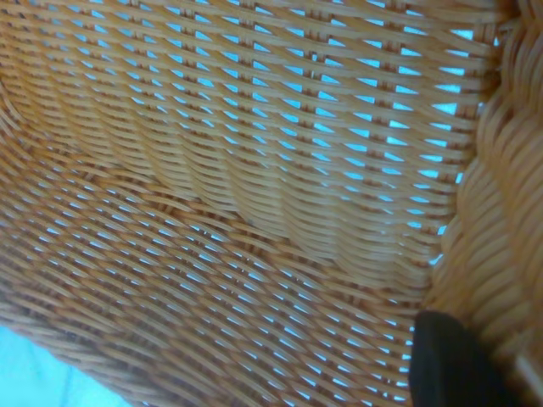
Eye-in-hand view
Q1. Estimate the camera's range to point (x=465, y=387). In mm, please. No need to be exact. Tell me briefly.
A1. I'd say 87 millimeters.

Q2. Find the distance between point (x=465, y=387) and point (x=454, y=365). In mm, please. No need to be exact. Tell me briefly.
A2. 7 millimeters or so.

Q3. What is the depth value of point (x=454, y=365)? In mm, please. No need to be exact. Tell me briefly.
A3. 94 millimeters from the camera.

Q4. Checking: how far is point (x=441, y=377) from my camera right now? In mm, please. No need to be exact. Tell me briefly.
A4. Approximately 91 millimeters.

